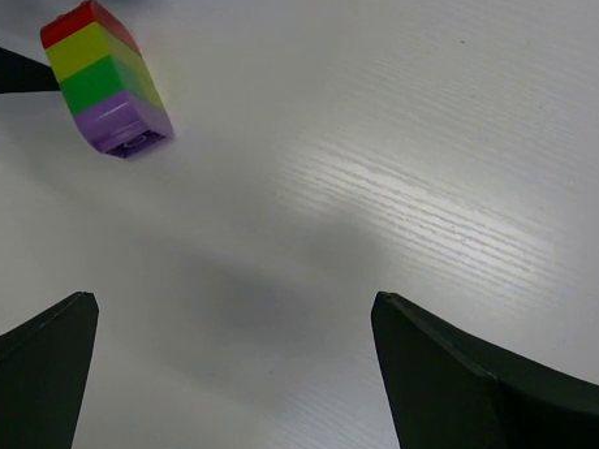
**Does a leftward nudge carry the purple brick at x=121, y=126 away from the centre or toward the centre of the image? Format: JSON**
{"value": "away from the centre"}

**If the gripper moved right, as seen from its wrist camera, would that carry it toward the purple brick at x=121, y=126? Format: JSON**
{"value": "no"}

